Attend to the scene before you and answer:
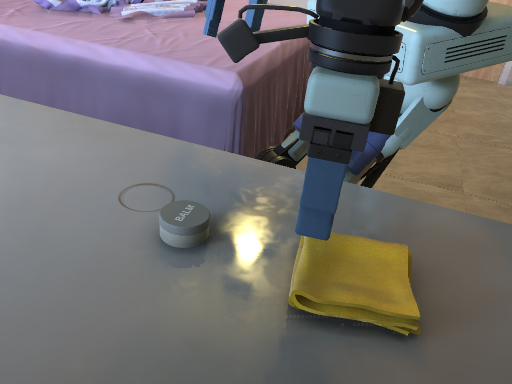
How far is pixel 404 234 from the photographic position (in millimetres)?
578

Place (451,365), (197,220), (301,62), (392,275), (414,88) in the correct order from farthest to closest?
1. (301,62)
2. (414,88)
3. (197,220)
4. (392,275)
5. (451,365)

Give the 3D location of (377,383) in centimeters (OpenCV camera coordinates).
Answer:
(10.2, 16.0, 37.8)

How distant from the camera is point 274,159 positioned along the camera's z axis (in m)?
1.122

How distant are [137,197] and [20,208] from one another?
5.35 inches

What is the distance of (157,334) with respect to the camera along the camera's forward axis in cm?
39.8

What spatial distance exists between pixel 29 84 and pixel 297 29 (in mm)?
1724

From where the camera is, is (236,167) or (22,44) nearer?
(236,167)

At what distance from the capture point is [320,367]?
1.266ft

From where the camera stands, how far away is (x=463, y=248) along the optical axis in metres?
0.565

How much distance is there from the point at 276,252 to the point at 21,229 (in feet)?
0.939

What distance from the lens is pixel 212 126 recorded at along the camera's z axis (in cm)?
157.5

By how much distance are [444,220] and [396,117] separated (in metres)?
0.329

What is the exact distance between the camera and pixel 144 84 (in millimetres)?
1597

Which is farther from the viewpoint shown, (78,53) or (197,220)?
(78,53)

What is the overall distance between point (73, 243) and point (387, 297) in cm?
33.4

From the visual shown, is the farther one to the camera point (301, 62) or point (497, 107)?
point (497, 107)

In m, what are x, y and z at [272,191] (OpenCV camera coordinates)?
(0.023, -0.001, 0.637)

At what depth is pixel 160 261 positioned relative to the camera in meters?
0.482

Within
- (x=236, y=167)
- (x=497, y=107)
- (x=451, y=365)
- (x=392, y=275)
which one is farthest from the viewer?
(x=497, y=107)

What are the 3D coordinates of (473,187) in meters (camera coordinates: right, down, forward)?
(1.005, -0.021, 2.088)

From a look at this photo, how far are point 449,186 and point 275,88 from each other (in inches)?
36.51

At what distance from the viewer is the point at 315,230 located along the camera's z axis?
14.56 inches
